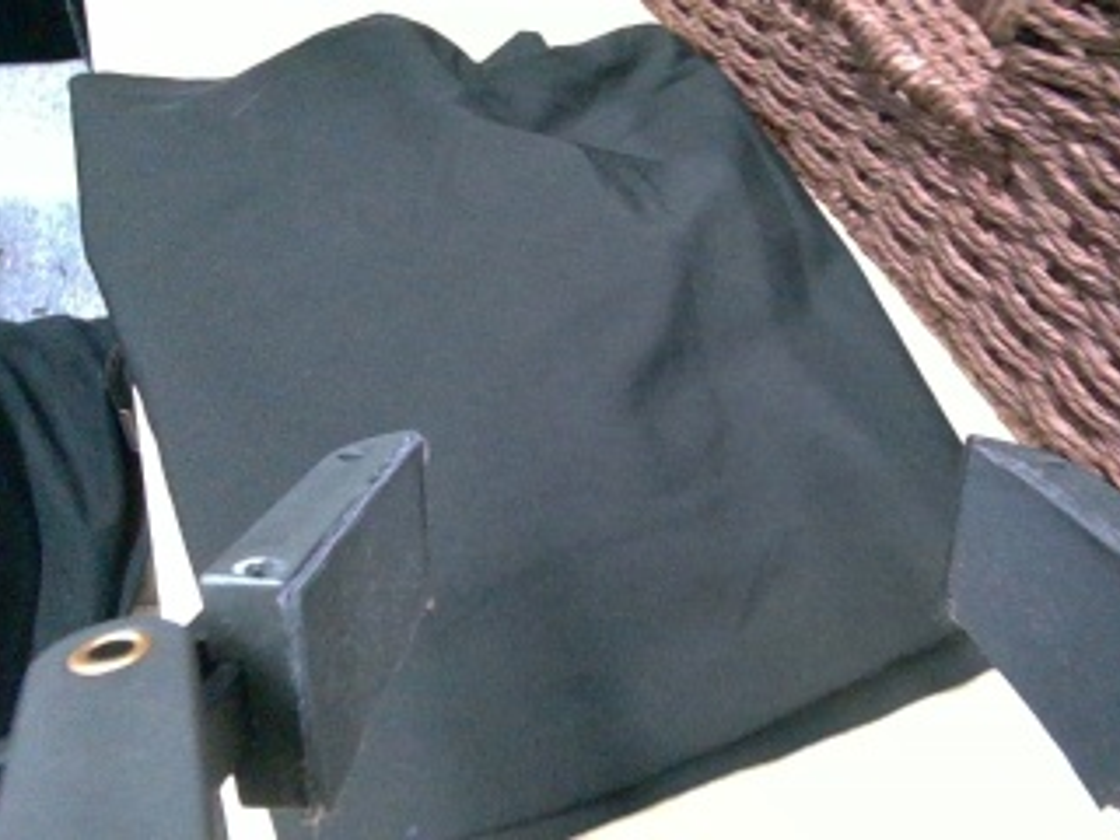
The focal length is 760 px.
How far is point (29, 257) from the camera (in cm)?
117.4
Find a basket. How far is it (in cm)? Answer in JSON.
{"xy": [1072, 155], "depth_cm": 17.4}
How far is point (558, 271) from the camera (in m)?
0.21
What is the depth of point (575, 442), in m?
0.18
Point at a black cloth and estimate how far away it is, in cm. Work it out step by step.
Location: (502, 253)
Endpoints: (175, 505), (857, 272)
Span in the image = √((857 - 175)² + (505 - 272)²) = 721 px
Physical span ≈ 20.6 cm
Distance = focal length × physical span / span in the image = 760 × 20.6 / 721 = 21.7 cm
